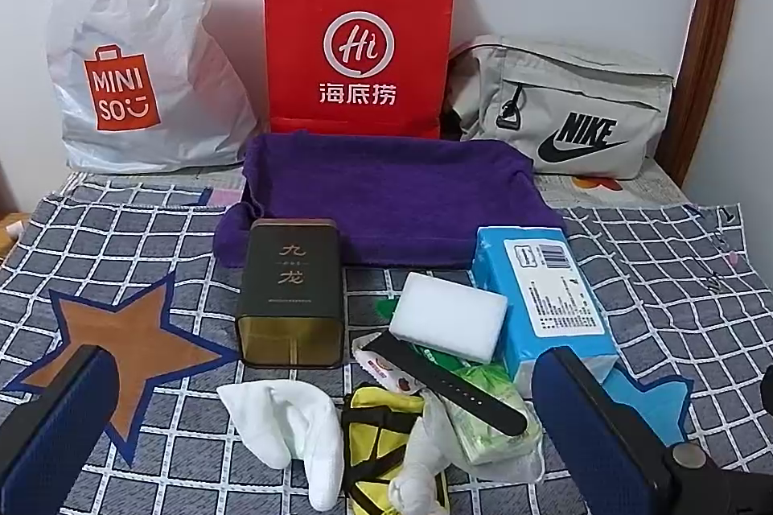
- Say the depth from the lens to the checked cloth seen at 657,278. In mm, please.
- ~467 mm
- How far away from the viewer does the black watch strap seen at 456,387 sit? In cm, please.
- ~32.8 cm
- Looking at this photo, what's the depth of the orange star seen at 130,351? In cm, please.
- ~38.6 cm
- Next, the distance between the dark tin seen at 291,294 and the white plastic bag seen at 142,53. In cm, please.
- ~31.7 cm
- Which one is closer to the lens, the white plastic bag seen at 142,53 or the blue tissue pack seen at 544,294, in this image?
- the blue tissue pack
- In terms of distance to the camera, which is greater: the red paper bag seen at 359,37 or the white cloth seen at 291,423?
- the red paper bag
